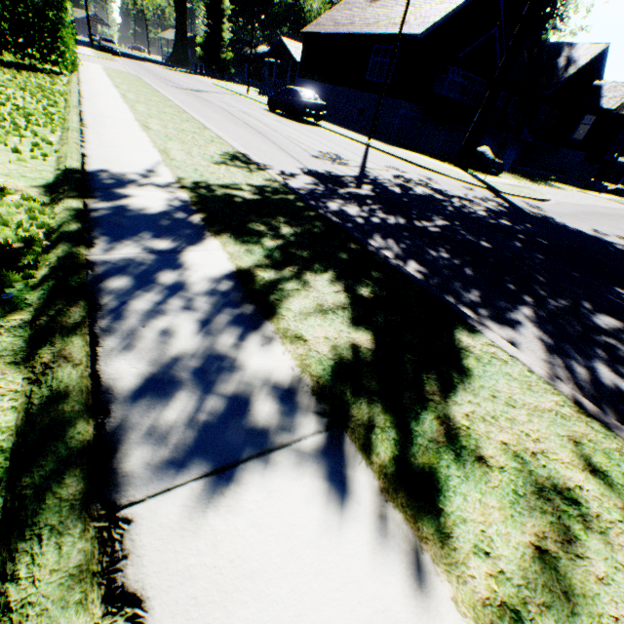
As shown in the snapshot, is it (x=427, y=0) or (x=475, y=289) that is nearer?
(x=475, y=289)

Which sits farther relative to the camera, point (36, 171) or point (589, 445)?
point (36, 171)

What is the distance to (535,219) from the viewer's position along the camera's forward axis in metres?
9.20

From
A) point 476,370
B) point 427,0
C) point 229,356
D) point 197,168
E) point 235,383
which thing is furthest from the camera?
point 427,0

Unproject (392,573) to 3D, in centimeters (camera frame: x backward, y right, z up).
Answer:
(-130, 33, -109)

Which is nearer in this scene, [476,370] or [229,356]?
[229,356]

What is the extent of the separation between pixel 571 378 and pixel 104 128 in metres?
8.92

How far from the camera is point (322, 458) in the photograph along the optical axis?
1.64 m

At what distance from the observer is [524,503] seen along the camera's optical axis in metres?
1.67

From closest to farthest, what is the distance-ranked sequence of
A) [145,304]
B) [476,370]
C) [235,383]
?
1. [235,383]
2. [145,304]
3. [476,370]

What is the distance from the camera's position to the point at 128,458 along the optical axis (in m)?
1.44

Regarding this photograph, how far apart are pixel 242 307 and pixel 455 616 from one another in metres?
2.14

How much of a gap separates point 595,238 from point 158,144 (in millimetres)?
11519

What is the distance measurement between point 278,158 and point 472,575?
29.7 ft

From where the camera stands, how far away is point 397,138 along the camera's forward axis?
942 inches

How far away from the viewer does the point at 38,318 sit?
2.09 metres

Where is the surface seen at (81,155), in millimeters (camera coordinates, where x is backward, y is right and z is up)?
(-4789, -3539, 2402)

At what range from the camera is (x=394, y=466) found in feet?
5.53

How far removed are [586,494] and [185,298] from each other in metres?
2.92

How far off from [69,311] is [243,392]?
1.32 meters

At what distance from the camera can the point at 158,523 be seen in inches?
49.8

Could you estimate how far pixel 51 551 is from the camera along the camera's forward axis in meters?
1.12

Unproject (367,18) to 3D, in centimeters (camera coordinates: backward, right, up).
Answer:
(-2486, 439, 2342)
